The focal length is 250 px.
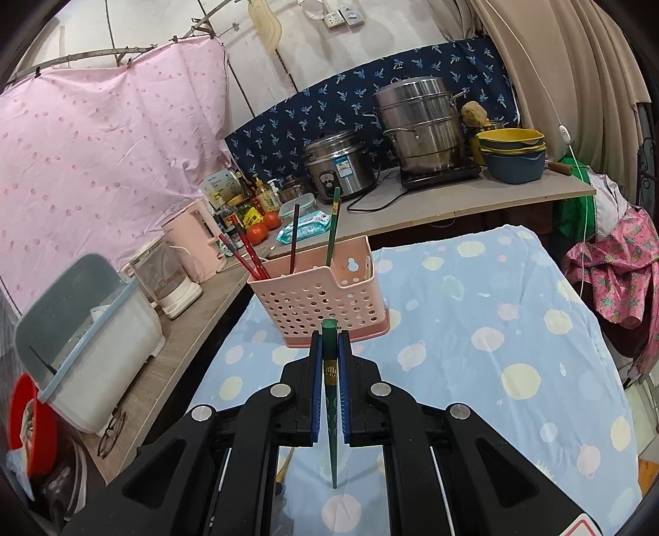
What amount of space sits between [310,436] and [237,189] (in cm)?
140.2

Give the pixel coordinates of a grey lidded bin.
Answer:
(82, 330)

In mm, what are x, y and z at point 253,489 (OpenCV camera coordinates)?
(-16, 44, 38)

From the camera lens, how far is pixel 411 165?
2.546ft

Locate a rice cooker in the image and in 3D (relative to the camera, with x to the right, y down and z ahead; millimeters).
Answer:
(340, 165), at (34, -413, 886)

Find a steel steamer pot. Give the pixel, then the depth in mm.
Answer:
[420, 124], 649 mm

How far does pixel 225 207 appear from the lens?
41.33 inches

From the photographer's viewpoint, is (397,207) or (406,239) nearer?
(406,239)

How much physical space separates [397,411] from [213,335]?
0.603m

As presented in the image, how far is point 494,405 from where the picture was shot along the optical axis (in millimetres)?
224

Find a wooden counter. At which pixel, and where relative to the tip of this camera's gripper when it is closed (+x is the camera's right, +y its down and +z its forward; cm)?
(412, 215), offset (22.1, -20.6, 53.2)

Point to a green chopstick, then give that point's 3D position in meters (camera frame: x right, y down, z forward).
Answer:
(330,330), at (-0.001, 0.024, 0.114)

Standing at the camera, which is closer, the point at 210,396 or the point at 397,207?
the point at 210,396

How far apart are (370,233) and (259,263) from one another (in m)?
0.363

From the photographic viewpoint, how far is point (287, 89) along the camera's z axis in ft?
3.460

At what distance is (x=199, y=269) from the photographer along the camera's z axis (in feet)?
2.514

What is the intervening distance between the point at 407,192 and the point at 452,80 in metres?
0.634

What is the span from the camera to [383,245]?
0.706 m

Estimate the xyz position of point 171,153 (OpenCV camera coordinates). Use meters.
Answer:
(-0.730, -0.565, 0.899)

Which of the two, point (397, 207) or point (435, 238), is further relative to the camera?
point (397, 207)

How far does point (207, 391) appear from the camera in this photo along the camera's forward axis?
41.5 cm

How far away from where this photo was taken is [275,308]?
39.7 centimetres

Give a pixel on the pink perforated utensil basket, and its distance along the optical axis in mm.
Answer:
(317,297), 365 mm
